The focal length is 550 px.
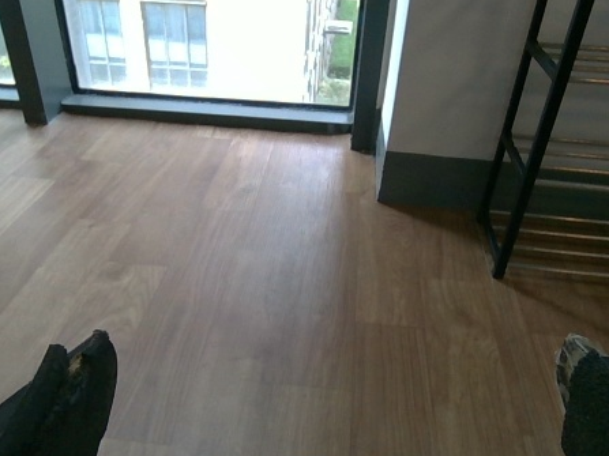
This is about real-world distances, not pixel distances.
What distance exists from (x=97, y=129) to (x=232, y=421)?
3.178 ft

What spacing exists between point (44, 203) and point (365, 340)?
69.5cm

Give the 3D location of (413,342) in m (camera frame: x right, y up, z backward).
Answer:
(0.153, -0.161, -0.769)

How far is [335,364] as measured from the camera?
0.729 m

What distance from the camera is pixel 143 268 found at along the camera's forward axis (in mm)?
884

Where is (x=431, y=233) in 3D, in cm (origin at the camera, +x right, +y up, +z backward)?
(23.1, -1.0, -100.6)

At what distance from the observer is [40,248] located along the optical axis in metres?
0.922

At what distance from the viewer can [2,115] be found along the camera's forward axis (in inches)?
56.41

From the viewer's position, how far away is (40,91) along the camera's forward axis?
1.332 metres

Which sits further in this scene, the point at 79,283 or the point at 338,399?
the point at 79,283

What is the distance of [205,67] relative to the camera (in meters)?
1.490

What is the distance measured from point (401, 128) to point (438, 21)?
0.652 ft

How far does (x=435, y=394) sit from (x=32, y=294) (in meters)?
0.612

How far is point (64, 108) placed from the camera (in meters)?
1.429

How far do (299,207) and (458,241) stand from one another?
304mm

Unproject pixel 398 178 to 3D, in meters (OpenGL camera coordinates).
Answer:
(0.184, 0.096, -1.079)

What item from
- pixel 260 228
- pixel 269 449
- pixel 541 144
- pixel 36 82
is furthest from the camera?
pixel 36 82

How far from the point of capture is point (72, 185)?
1113 millimetres

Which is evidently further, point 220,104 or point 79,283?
point 220,104

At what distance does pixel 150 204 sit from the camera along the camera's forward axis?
105.9 cm

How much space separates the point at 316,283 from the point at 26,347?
17.04 inches

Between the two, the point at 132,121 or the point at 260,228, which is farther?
the point at 132,121

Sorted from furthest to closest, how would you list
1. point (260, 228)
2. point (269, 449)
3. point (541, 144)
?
point (260, 228)
point (541, 144)
point (269, 449)
